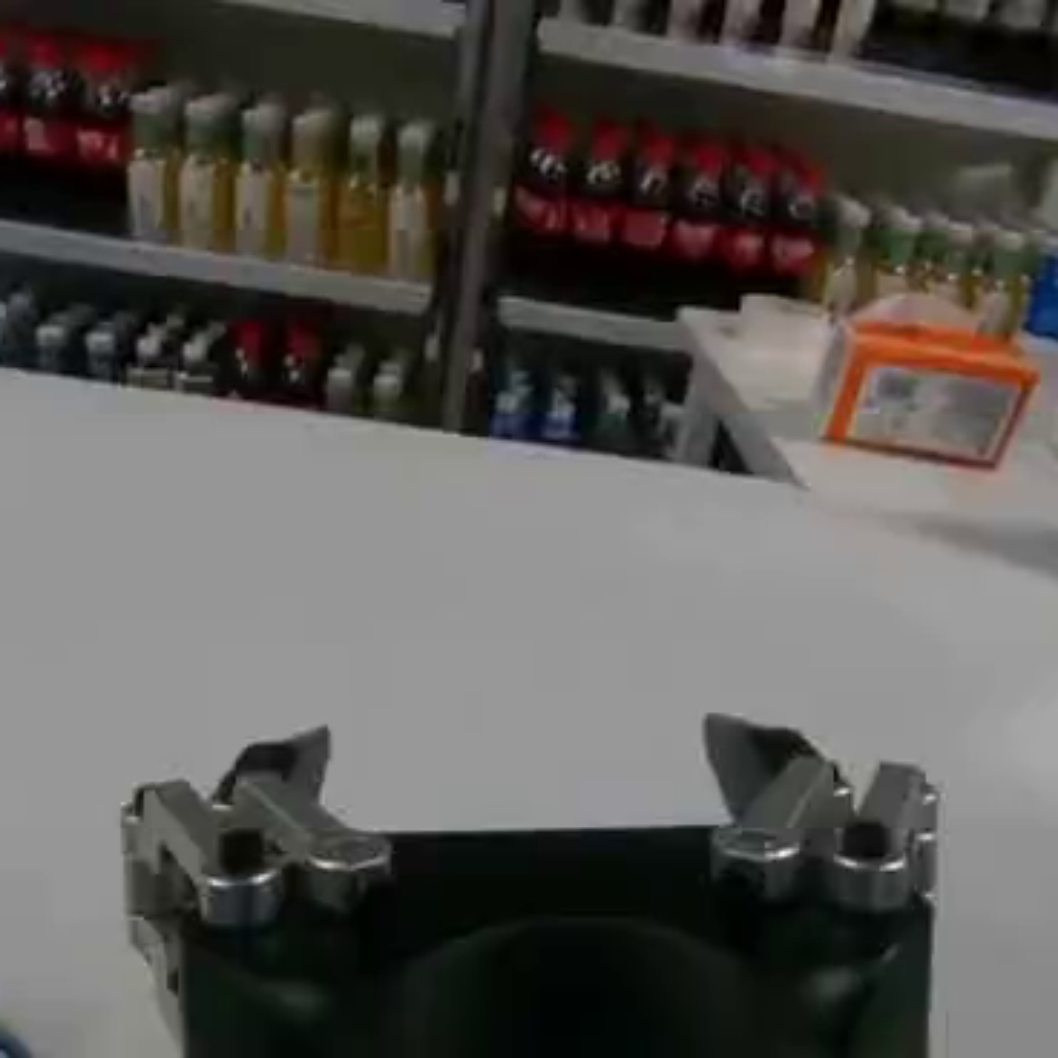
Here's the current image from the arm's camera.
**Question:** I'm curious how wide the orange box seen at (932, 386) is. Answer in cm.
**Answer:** 9.8

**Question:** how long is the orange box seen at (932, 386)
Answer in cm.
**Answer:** 15.5

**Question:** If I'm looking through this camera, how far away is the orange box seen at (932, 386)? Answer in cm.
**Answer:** 75.1

